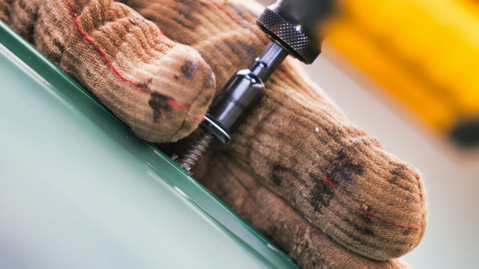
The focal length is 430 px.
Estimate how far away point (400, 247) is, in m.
0.106
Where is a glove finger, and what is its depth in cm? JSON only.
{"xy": [293, 123], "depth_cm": 12.1}
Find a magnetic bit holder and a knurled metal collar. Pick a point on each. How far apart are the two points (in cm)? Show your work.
Magnetic bit holder: pixel (253, 78), depth ≈ 11.7 cm
Knurled metal collar: pixel (288, 36), depth ≈ 10.4 cm
Gap in the image plane ≈ 1.1 cm
Depth gap = 11.7 − 10.4 = 1.3 cm
Distance = √(gap in the image plane² + depth gap²) = √(1.1² + 1.3²) = 1.7 cm
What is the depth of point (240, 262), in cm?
9.9
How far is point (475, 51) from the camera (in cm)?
6.4
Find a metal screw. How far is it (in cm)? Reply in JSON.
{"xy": [195, 151], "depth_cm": 12.2}
